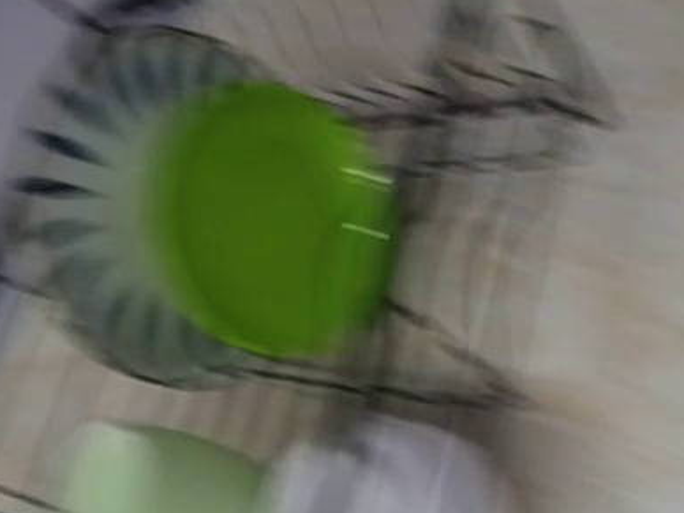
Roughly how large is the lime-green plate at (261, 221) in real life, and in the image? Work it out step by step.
Actual size ≈ 15.0 cm
Edge pixels: (267, 83), (267, 356)
Size in the image = 356 − 83 = 273 px
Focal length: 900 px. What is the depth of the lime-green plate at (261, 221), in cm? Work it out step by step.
Depth = focal length × actual size / size in the image = 900 × 15.0 / 273 = 49.5 cm
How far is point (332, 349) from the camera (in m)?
0.525
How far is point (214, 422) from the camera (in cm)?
55.1
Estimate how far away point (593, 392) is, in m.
0.411
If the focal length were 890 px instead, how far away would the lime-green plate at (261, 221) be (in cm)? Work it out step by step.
Depth = focal length × actual size / size in the image = 890 × 15.0 / 273 = 48.9 cm
